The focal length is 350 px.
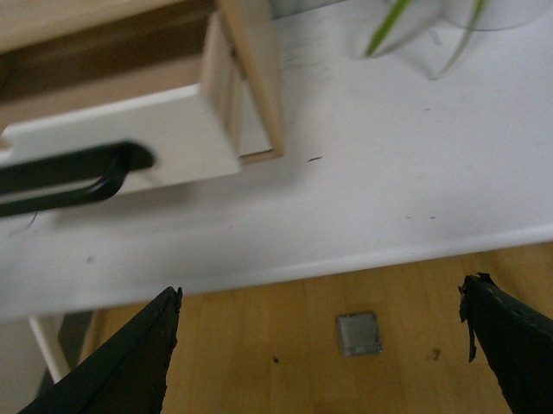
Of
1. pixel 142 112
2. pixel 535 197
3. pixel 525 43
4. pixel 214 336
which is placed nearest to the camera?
pixel 142 112

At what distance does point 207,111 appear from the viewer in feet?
0.680

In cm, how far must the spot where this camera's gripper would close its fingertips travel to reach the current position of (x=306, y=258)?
25.2

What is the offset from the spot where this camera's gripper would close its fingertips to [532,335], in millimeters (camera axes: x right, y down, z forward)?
(48, 5, -26)

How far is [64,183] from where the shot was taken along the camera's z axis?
0.777 feet

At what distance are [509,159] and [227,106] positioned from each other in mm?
301

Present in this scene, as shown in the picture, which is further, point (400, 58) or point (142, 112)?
point (400, 58)

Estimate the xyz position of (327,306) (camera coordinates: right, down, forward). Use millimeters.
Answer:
(169, 322, 1158)

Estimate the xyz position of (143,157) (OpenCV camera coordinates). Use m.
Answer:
(-0.091, -0.037, 0.235)

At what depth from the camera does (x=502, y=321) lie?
8.3 cm

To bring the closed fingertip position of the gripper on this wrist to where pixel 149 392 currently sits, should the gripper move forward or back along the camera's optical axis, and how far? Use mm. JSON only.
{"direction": "back", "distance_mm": 18}

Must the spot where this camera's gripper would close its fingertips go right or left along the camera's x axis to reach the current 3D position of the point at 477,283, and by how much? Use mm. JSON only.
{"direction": "right", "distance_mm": 47}

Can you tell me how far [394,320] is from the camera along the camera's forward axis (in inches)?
42.24

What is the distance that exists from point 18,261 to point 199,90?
400 millimetres

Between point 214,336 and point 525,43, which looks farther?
point 214,336

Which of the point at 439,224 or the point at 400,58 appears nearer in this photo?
the point at 439,224

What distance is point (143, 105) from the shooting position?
198 millimetres

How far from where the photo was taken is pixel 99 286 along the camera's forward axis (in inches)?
15.36

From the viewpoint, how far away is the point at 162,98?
0.645 ft

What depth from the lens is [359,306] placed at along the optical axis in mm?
1127

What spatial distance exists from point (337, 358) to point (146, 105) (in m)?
1.040

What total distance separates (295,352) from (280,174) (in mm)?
855

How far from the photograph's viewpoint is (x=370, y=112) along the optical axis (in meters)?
0.438

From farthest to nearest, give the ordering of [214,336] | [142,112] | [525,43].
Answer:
[214,336] > [525,43] > [142,112]

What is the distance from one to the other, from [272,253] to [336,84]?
26.5cm

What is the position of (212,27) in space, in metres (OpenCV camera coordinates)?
(-0.048, -0.139, 0.258)

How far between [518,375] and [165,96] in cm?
19.8
